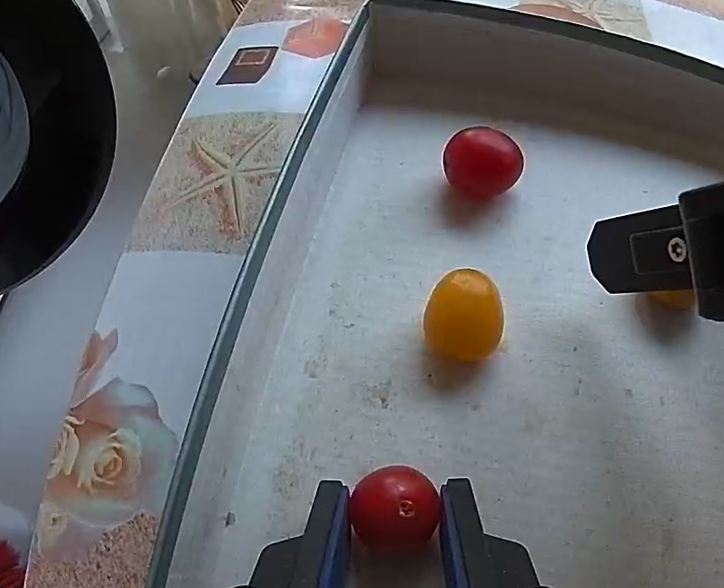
> Could you tell me how far apart the red cherry tomato at (394,511) and the shallow tray at (356,46) really are?
Approx. 14.1 cm
> Find the distance between the red cherry tomato at (394,511) and the camera.
Approx. 10.7 cm
> If you measured straight from the point at (444,357) to the point at (677,350) with a ruler, what would you get?
Approx. 6.8 cm
> Looking at this photo, what's the depth of the shallow tray at (356,46)?
Approx. 16.9 cm
> For this image, determine the depth of the point at (521,583).
Approx. 8.2 cm
> From where this photo was taken, how far away is the point at (51,43)?
Approx. 35.6 cm
> I need to know if the point at (627,261) is closer than 5 cm to the camera. (Y/N)
N
> Find the distance between the point at (444,357) and the camera.
Approx. 14.3 cm
